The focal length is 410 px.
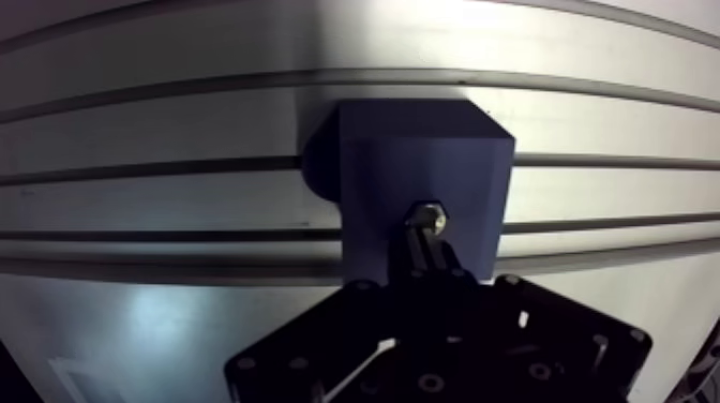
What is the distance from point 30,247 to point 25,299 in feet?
0.18

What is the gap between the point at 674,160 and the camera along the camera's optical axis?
24.3 cm

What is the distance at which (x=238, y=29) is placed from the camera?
20.3 centimetres

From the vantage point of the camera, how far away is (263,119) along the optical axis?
22.7 cm

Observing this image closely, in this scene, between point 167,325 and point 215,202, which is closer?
point 215,202

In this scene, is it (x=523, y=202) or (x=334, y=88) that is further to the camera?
(x=523, y=202)

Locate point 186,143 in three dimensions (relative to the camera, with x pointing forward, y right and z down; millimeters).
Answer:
(232, -94, -37)

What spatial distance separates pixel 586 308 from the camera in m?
0.11

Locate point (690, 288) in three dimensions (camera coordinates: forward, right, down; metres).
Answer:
(0.284, 0.331, 0.080)

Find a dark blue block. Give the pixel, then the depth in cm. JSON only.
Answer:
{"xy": [418, 161], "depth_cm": 16.7}

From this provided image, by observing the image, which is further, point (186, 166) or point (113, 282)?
point (113, 282)

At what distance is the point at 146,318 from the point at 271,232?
0.420 ft

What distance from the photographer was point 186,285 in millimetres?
267

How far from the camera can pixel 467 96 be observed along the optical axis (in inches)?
8.72

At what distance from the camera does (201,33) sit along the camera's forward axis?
0.665 feet

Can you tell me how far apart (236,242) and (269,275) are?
3.2 centimetres

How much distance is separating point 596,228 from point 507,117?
0.399 ft

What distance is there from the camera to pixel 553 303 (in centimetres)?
11.5
